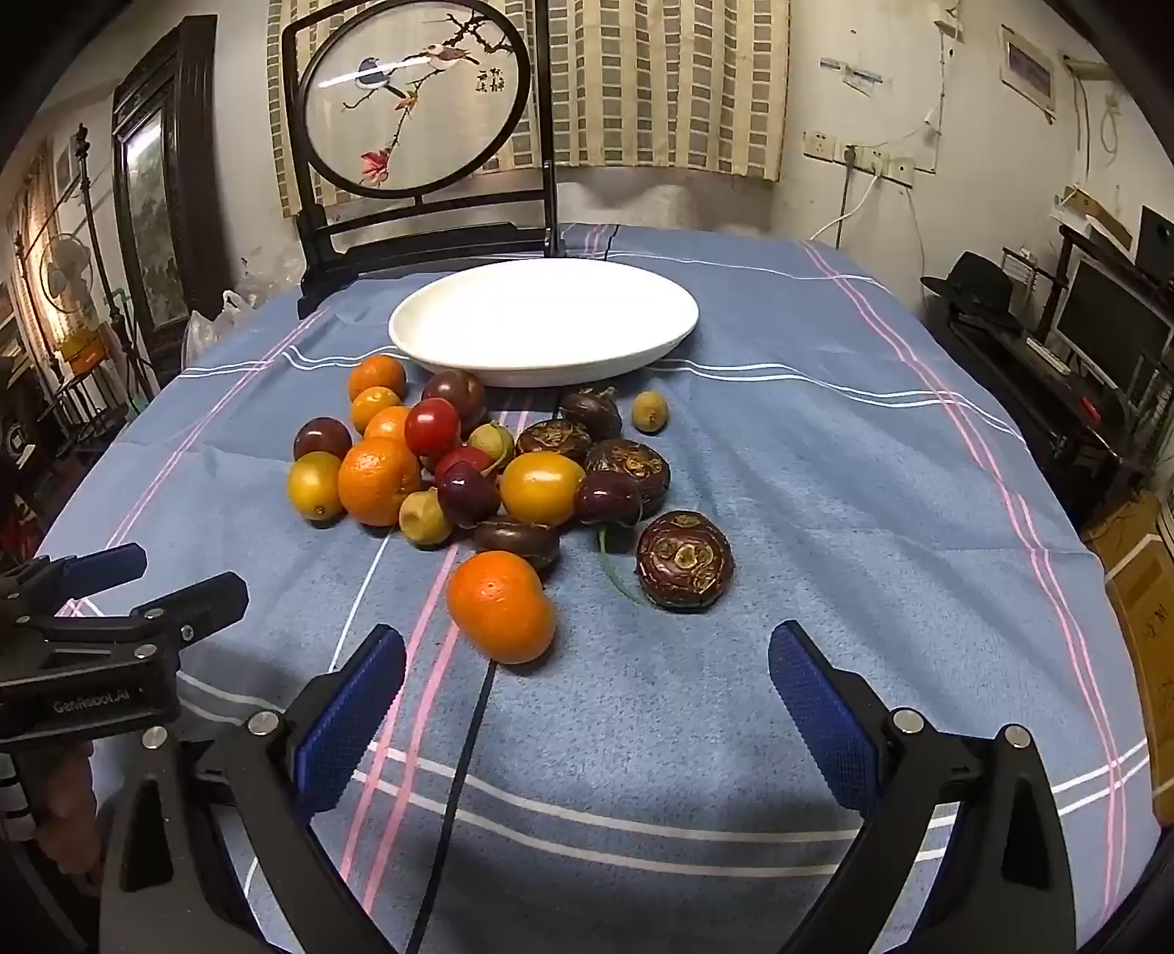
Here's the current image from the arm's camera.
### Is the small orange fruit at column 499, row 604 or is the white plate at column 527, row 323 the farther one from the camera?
white plate

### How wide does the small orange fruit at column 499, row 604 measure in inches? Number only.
1.7

